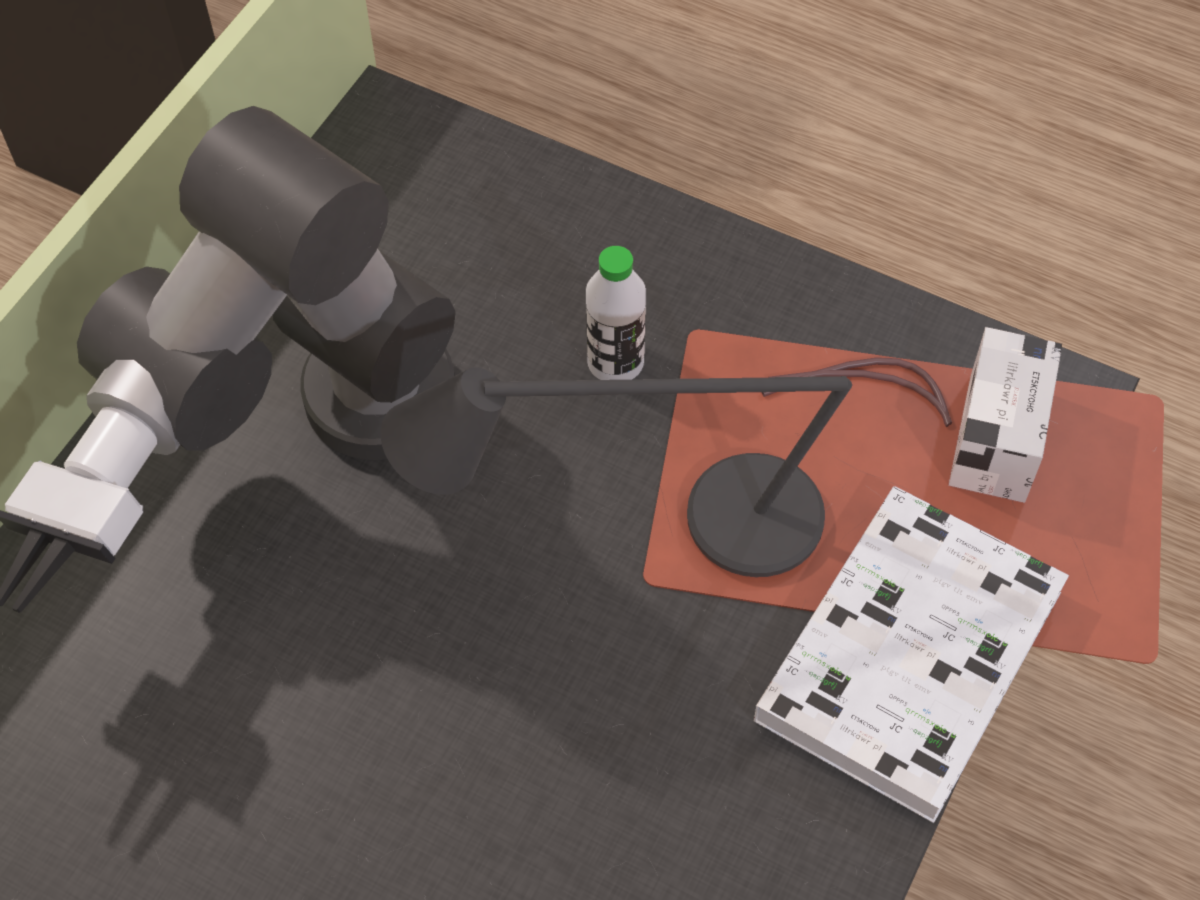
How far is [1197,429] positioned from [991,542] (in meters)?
1.098

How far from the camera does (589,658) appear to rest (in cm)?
158.6

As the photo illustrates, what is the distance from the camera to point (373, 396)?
158.3cm

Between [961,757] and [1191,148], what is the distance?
164.5cm

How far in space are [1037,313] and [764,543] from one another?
120.2 centimetres

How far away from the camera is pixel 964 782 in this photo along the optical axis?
230.4 cm

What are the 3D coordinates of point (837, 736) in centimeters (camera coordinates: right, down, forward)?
(19.7, 23.7, 150.8)

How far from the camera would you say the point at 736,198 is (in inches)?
109.92

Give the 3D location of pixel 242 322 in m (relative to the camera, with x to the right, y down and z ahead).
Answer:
(-0.284, -0.101, 1.450)

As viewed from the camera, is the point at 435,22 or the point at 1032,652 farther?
the point at 435,22

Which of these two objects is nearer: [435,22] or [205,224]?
[205,224]

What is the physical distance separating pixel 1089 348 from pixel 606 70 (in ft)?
2.907

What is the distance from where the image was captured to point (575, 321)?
177.1cm

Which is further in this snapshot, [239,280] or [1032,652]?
[1032,652]

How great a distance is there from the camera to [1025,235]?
2.752 metres

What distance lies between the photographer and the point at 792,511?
163.6cm

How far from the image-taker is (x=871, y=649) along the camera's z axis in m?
1.548

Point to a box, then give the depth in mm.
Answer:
(1006,415), 1613 mm
